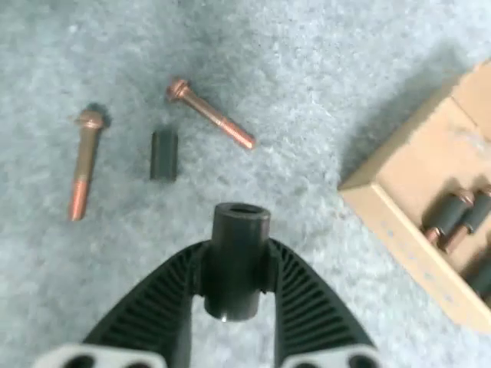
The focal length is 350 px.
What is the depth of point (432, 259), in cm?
23.2
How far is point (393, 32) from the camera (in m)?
0.300
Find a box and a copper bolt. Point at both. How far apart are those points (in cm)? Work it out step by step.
Box: pixel (437, 153), depth ≈ 29.6 cm
Copper bolt: pixel (178, 91), depth ≈ 24.2 cm
Offset across the image ≈ 21.3 cm
Depth offset = 29.6 - 24.2 = 5.4 cm
Straight-line distance = √(offset across the image² + depth offset²) = √(21.3² + 5.4²) = 22.0 cm
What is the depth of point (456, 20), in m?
0.318
